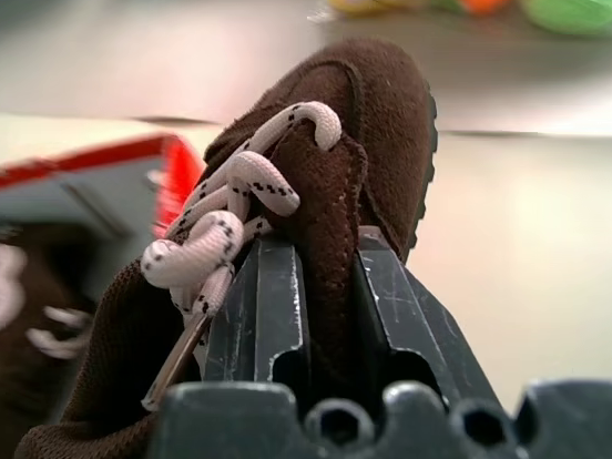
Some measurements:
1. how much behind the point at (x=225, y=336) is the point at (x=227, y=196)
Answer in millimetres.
29
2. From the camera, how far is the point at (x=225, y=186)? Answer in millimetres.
94
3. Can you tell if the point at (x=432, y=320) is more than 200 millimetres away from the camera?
no
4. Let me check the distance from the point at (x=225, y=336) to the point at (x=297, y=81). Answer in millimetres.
79
